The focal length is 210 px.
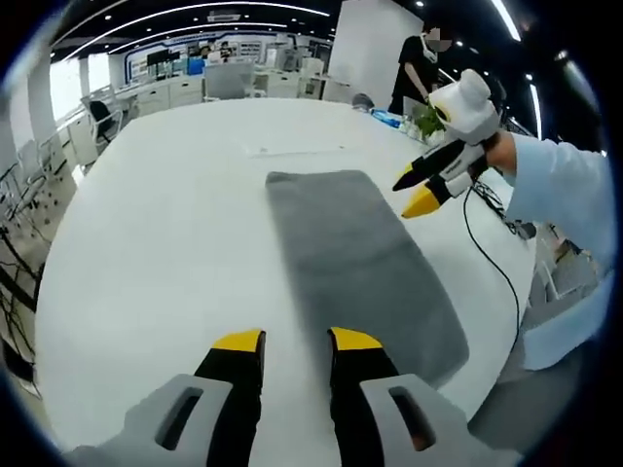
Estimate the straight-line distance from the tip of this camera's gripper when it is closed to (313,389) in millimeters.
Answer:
91

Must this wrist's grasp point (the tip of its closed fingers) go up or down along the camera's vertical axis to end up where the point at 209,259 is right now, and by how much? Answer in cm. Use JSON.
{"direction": "up", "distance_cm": 2.5}

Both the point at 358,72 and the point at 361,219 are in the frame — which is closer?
the point at 361,219

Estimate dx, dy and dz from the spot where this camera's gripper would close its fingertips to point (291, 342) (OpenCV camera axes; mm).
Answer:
(-11, 49, 54)

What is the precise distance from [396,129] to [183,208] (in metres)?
0.898

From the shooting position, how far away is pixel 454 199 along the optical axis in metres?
0.441

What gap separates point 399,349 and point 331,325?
80mm

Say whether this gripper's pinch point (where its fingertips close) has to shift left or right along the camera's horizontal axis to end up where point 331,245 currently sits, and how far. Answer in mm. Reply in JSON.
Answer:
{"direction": "right", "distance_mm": 35}

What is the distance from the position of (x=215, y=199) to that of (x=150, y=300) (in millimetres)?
175

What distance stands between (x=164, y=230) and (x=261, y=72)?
2.678 metres

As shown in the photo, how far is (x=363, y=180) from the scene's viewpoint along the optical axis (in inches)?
14.92

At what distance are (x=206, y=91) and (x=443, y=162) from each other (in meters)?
2.263

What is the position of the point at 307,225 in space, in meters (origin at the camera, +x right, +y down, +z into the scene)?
(0.002, -0.017, 0.281)

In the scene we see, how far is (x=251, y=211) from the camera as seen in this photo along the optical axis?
0.936ft

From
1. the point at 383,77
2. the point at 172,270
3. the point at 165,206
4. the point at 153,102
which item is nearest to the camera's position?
the point at 172,270

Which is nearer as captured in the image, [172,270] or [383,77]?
[172,270]

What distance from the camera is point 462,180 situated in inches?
6.62

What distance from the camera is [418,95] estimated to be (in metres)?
1.160

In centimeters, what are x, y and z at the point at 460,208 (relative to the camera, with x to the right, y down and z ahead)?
(40.0, -7.4, 42.0)

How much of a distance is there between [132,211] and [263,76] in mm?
2601

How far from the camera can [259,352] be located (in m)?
0.081

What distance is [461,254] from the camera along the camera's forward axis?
0.304 metres

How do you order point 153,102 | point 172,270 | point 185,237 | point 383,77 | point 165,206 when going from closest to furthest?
point 172,270 → point 185,237 → point 165,206 → point 153,102 → point 383,77

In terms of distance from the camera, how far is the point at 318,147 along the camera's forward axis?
0.465 metres

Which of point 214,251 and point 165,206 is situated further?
point 165,206

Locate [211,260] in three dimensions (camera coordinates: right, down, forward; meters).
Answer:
(-0.109, 0.026, 0.223)

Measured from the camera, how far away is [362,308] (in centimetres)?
20.8
